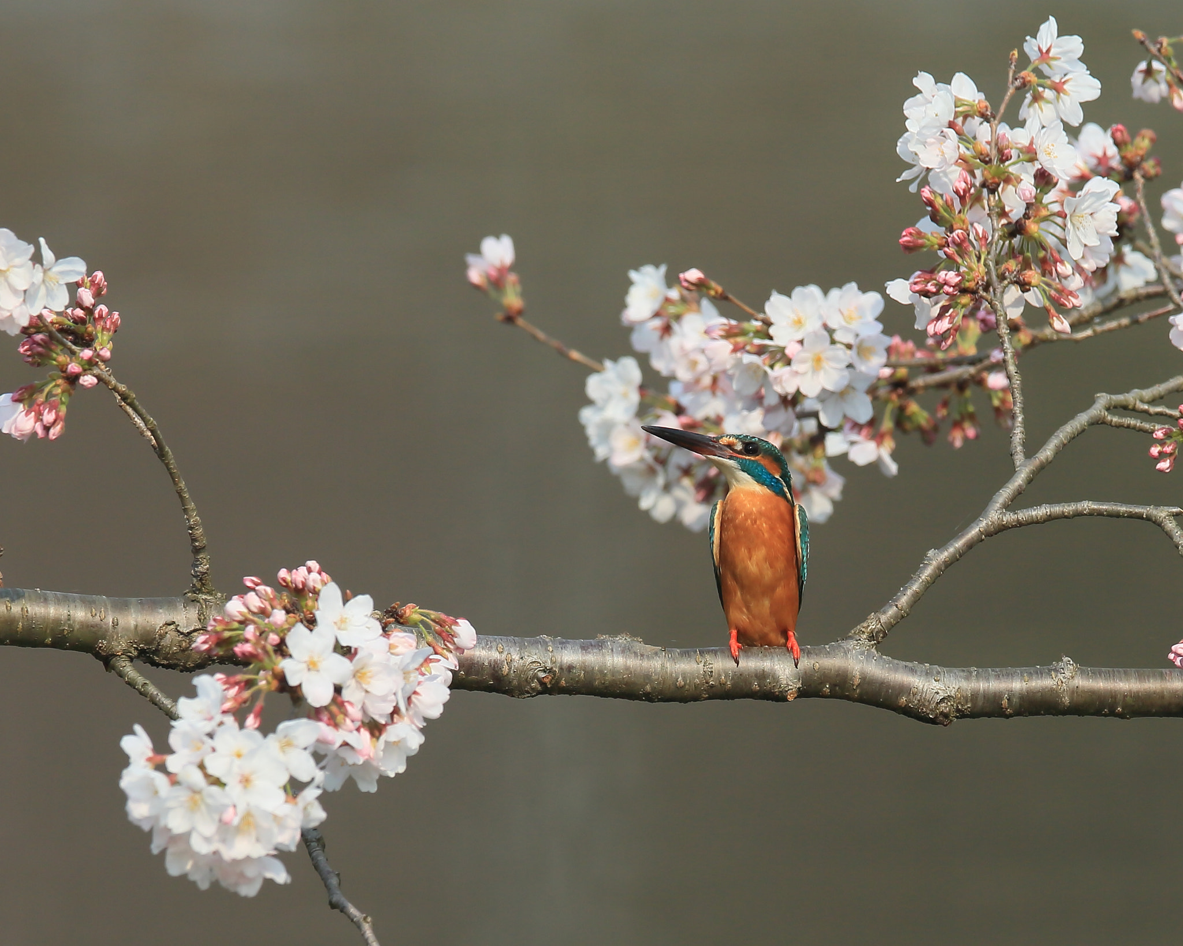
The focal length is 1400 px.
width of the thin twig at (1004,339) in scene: 6 mm
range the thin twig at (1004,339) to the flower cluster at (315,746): 381 mm
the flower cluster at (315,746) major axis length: 139 mm
